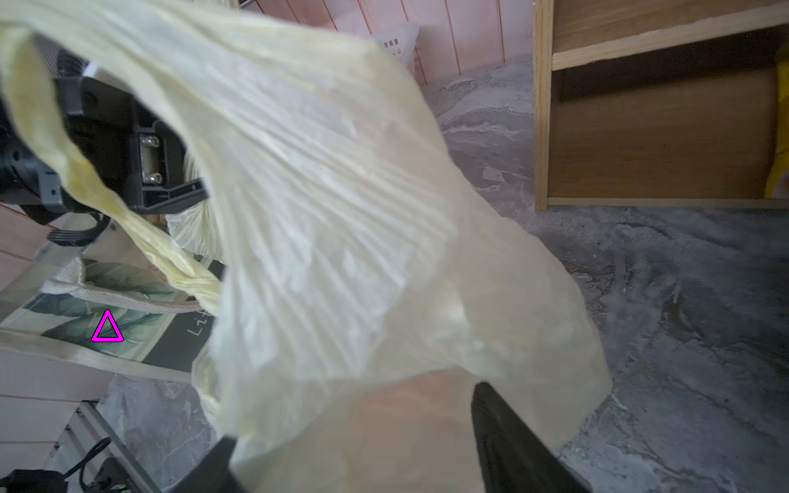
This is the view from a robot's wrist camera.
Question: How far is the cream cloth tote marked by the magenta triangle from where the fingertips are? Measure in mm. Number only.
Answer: 325

